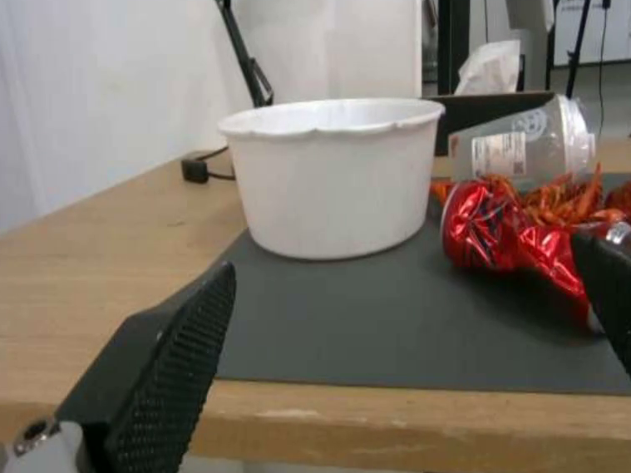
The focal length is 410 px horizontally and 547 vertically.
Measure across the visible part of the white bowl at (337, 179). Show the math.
True size ≈ 17.7 cm
Opposite edges: (238, 184), (430, 175)
Size in pixels = √((430 − 238)² + (184 − 175)²) = 192 px
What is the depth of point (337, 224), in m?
0.342
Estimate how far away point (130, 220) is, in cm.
49.7
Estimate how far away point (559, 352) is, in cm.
23.1
